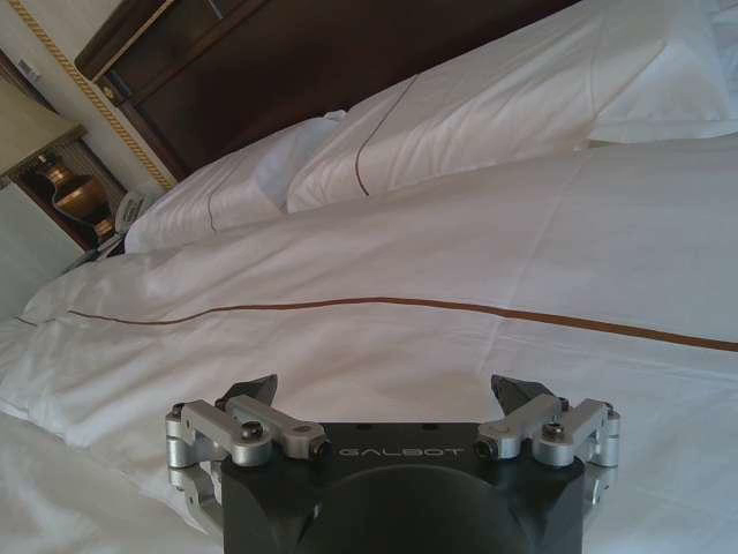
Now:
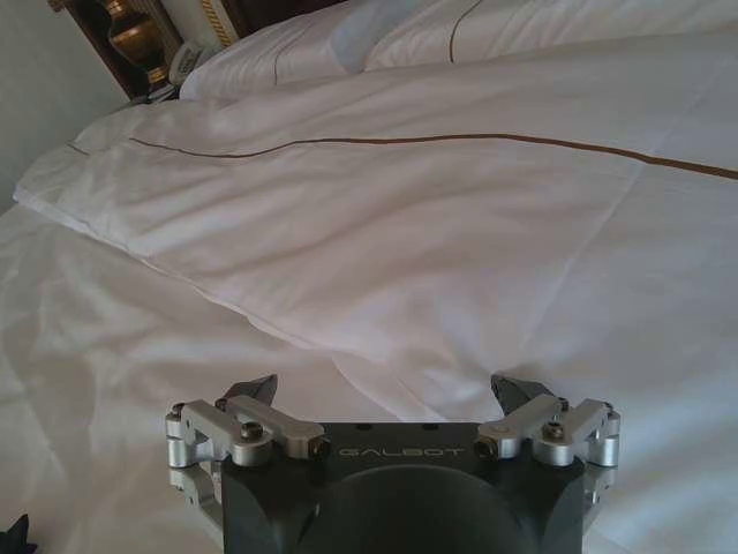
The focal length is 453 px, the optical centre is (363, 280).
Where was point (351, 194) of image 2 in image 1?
[259, 370]
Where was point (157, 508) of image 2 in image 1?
out of view
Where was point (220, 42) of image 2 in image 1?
[161, 186]
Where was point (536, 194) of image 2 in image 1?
[412, 363]
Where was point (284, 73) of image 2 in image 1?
[218, 212]
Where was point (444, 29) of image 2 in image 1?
[349, 159]
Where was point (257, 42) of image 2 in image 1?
[190, 186]
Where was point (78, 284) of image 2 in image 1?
[17, 487]
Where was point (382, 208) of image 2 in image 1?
[285, 386]
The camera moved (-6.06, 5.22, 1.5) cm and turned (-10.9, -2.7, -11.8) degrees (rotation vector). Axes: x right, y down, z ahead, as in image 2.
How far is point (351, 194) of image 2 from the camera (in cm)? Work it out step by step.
In image 1: (259, 370)
Lens distortion: small
Without the rotation = (259, 370) rotated by (10.9, 2.7, 11.8) degrees = (276, 262)
Shift in x = 276 - 351 = -75 px
Pixels from centre = 276 - 363 = -87 px
Depth = (focal length * move right - pixels from centre * move ahead) / shift = (453 * (-6.06) - (-87) * 1.5) / (-75) = (-2745.18 - (-130.5)) / (-75) = -2614.68 / (-75) = 34.9 cm
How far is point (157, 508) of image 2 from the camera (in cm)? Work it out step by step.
In image 1: out of view, so can't triangulate
Depth: about 29.9 cm
